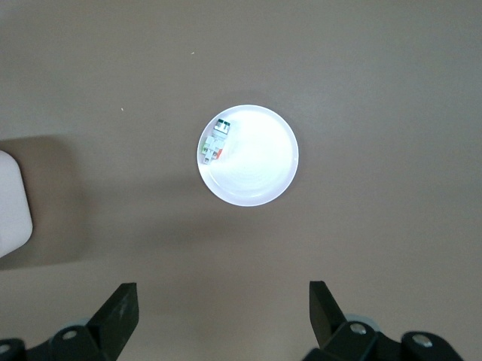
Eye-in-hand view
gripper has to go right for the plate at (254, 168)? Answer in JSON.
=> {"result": true}
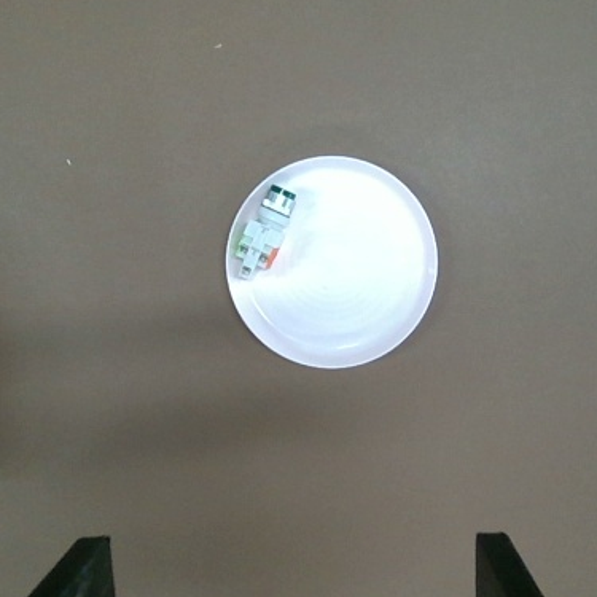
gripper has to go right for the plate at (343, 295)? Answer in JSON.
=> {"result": true}
